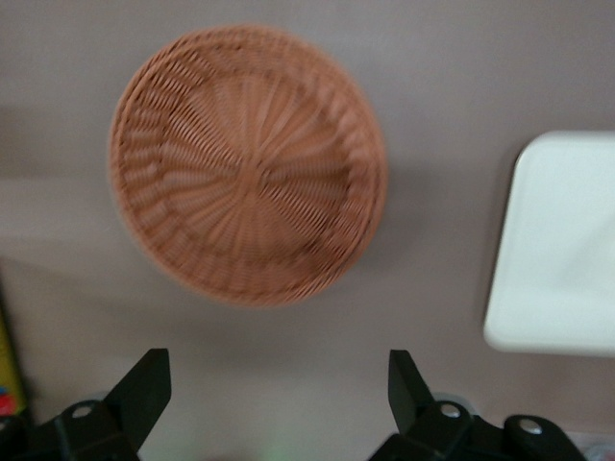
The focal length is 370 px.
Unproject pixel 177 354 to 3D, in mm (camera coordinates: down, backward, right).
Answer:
(174, -541, -193)

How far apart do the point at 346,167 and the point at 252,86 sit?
0.131m

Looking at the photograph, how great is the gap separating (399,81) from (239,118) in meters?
0.175

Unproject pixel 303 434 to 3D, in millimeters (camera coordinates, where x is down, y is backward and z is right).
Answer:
(309, -575, -11)

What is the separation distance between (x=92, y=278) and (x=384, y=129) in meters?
0.429

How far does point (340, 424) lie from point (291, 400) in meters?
0.085

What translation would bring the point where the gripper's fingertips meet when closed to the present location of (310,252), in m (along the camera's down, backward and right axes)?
(-0.033, -0.280, 0.013)

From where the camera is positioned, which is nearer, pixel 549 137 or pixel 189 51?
pixel 189 51

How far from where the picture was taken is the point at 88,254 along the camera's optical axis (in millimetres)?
494

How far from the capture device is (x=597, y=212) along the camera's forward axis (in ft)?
1.389

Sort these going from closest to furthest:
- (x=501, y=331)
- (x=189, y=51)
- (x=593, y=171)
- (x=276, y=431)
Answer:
(x=189, y=51), (x=593, y=171), (x=501, y=331), (x=276, y=431)

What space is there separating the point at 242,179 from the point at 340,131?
0.124 meters

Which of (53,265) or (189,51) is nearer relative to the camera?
(189,51)

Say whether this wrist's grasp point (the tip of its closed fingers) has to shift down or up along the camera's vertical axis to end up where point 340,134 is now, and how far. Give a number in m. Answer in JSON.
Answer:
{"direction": "up", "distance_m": 0.160}

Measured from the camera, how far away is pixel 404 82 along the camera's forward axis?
0.393 meters

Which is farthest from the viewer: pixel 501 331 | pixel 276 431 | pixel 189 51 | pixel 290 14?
pixel 276 431

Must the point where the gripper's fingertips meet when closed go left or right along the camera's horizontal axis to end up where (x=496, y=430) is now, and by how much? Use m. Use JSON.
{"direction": "right", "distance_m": 0.064}

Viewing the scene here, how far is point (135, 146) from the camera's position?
0.397 metres

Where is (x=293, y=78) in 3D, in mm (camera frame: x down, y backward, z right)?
(-161, -380, -17)

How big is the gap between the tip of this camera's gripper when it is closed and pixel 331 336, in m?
0.359

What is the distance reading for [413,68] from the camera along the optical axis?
0.388m

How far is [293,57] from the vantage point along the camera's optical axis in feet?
1.112

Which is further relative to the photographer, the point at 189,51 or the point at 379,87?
the point at 379,87

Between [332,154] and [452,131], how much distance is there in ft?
0.439

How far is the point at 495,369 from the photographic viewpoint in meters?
0.508

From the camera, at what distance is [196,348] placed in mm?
534

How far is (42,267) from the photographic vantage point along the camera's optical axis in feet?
1.660
